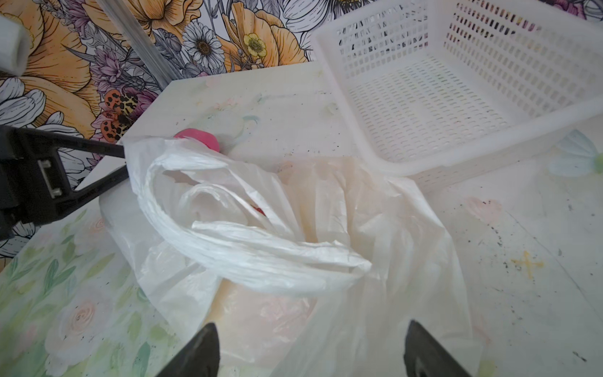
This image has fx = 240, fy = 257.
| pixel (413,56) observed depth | 46.3cm |
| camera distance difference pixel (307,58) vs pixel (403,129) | 26.1cm |
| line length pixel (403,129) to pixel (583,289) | 25.8cm |
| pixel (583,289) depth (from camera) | 20.7cm |
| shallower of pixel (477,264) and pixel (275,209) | Pixel (275,209) |
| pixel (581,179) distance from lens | 25.8cm |
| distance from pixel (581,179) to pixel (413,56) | 32.0cm |
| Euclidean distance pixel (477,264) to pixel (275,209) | 22.3cm |
